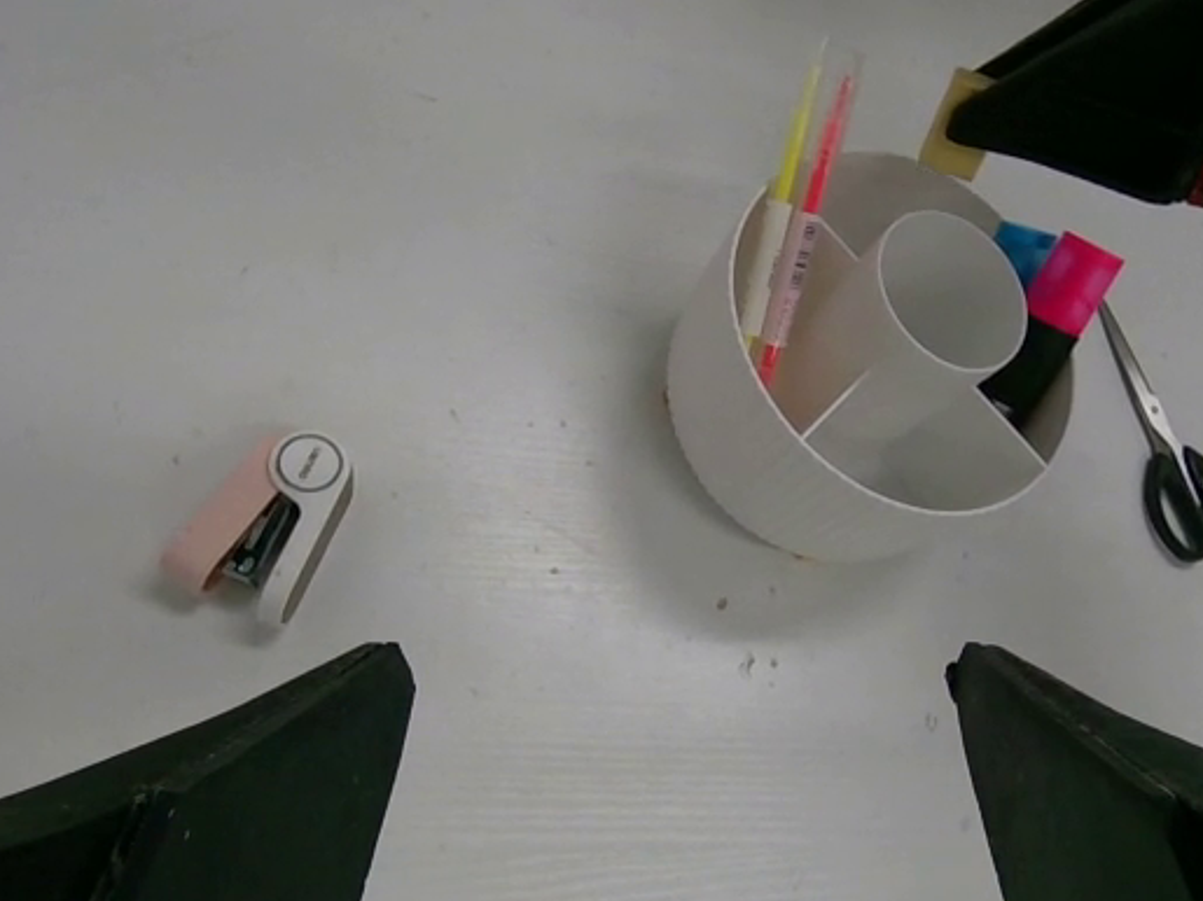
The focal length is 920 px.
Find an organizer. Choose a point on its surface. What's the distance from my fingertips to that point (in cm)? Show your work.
Where the fingertips would meet: pixel (680, 661), depth ≈ 14.9 cm
Organizer: pixel (874, 444), depth ≈ 35.4 cm
Forward = object depth - fingertip depth = 35.4 - 14.9 = 20.5 cm
Right of the fingertips ≈ 6.7 cm
Down from the fingertips ≈ -6.2 cm
Straight-line distance = sqrt(forward^2 + right^2 + down^2) = sqrt(20.5^2 + 6.7^2 + (-6.2)^2) = 22.4 cm
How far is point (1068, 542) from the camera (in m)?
0.458
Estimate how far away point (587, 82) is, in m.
0.421
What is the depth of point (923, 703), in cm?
40.1
